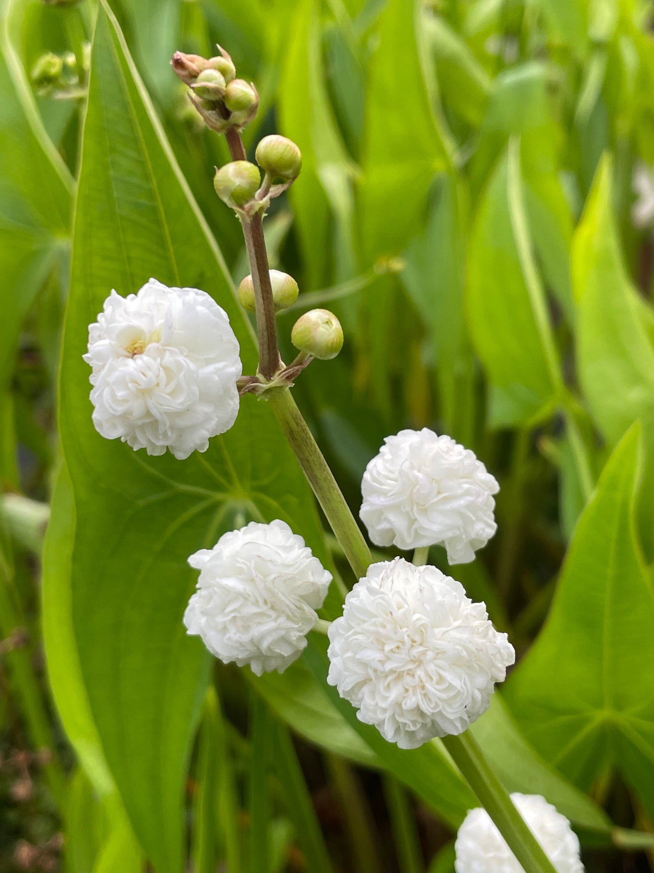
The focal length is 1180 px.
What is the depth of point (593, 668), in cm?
35.5
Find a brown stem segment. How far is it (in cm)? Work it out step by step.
Pixel: (258, 276)
Edge pixels: (232, 127), (272, 375)
Apparent size = √((272 − 232)² + (375 − 127)²) = 251 px
Real size ≈ 4.8 cm
Depth = focal length × real size / apparent size = 1180 × 4.8 / 251 = 22.6 cm
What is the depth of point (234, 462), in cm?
30.0
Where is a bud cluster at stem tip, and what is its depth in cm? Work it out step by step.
Pixel: (217, 90)
Edge pixels: (179, 51), (248, 121)
Apparent size = √((248 − 179)² + (121 − 51)²) = 98 px
Real size ≈ 1.9 cm
Depth = focal length × real size / apparent size = 1180 × 1.9 / 98 = 22.9 cm
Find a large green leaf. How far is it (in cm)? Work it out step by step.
Pixel: (133, 483)
Edge pixels: (103, 6), (164, 868)
Apparent size = √((164 − 103)² + (868 − 6)²) = 864 px
Real size ≈ 22.5 cm
Depth = focal length × real size / apparent size = 1180 × 22.5 / 864 = 30.7 cm
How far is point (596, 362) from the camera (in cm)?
42.0
